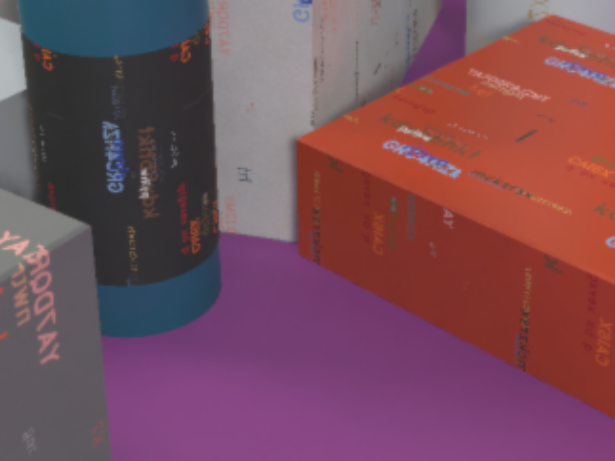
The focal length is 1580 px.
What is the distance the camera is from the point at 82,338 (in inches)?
11.86

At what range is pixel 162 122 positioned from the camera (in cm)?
35.9

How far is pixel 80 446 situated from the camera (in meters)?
0.31

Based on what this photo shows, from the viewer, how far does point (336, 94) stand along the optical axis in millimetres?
421

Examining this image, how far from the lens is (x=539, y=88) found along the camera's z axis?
42.0 cm

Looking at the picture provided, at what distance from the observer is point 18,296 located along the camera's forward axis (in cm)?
28.2

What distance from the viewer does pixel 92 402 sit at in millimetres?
310

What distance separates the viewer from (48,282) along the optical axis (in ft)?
0.94

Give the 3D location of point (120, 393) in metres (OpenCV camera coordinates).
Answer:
(-0.043, 0.038, 0.368)

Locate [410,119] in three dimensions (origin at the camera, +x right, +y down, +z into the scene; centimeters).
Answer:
(2.6, -2.9, 40.6)
